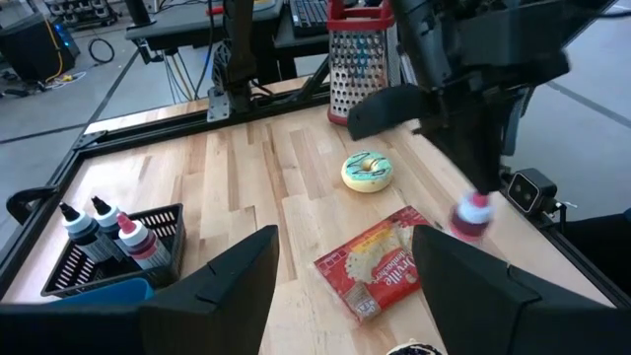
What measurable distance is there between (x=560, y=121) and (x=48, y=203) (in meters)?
2.597

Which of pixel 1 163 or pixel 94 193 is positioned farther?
pixel 1 163

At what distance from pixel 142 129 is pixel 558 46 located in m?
0.782

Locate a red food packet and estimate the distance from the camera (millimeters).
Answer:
[380, 266], 385 millimeters

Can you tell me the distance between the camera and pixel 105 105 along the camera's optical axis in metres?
3.128

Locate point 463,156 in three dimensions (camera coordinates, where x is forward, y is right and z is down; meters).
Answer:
(0.256, 0.117, -0.020)

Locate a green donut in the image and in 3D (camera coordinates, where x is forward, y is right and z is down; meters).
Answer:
(367, 170), at (0.511, 0.078, -0.017)

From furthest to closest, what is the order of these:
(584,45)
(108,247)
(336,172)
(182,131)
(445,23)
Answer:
(584,45), (182,131), (336,172), (108,247), (445,23)

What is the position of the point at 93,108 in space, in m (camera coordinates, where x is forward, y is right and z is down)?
(3.138, -2.234, -0.714)

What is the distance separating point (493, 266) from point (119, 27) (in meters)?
6.749

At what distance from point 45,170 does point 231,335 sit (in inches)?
120.96

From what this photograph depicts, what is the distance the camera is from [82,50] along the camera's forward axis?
463.5 centimetres

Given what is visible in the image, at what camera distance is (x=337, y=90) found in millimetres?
622

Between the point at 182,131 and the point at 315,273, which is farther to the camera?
the point at 182,131

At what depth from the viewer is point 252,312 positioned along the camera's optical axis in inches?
3.05

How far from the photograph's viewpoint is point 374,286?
365mm

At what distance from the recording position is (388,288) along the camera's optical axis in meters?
0.362

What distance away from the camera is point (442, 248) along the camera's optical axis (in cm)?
8.6

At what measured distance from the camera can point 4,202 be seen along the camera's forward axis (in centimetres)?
210.4
